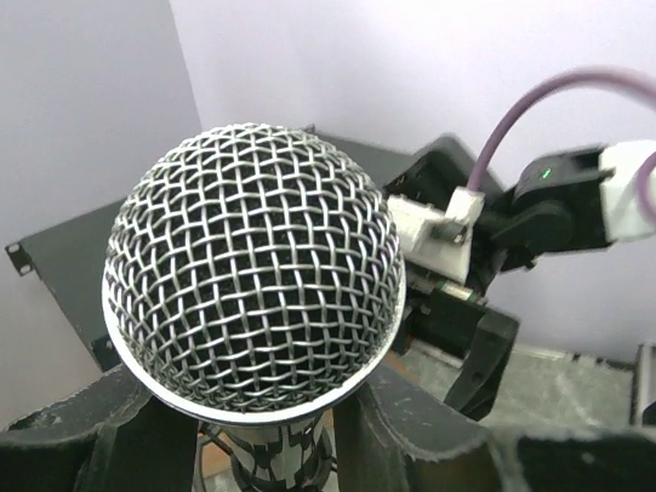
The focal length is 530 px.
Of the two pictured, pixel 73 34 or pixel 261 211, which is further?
pixel 73 34

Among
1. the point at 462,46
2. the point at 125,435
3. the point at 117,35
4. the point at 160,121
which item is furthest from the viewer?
the point at 160,121

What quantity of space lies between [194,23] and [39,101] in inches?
11.25

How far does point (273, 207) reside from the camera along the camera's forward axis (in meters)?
0.079

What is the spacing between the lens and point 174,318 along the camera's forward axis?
0.077 m

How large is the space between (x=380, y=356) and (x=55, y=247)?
587mm

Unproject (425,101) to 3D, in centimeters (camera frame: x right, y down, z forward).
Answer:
(13.0, -19.6, 72.8)

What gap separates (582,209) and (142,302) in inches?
14.30

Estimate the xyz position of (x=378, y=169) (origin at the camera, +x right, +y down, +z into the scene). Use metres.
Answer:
(0.061, -0.093, 0.648)

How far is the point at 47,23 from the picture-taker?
2.205ft

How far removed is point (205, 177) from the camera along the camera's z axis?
0.265ft

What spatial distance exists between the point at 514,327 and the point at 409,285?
79 mm

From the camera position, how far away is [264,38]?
31.15 inches

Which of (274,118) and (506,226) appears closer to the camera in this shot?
(506,226)

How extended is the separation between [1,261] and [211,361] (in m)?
0.701

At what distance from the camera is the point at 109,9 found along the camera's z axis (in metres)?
0.750

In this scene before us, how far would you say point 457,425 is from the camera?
75 millimetres

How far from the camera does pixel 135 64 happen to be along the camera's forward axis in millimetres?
798

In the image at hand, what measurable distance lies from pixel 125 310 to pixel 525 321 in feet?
2.717

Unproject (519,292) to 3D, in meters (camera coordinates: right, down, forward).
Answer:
(0.288, 0.072, 0.809)

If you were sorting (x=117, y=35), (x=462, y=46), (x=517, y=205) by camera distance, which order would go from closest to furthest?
(x=517, y=205) → (x=462, y=46) → (x=117, y=35)

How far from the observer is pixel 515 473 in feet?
0.111

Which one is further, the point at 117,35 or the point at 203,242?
the point at 117,35
